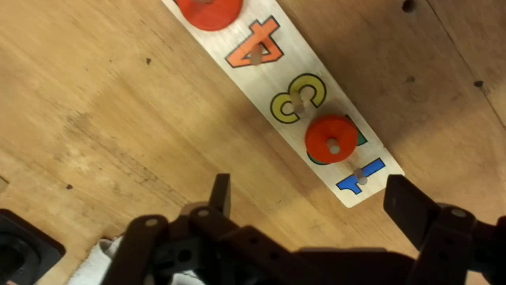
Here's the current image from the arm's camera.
The straight-line distance between the orange disc at pixel (331,127) and the board at pixel (290,70) is 2 inches.
From where the picture was taken, the board at pixel (290,70) is about 8 inches away.
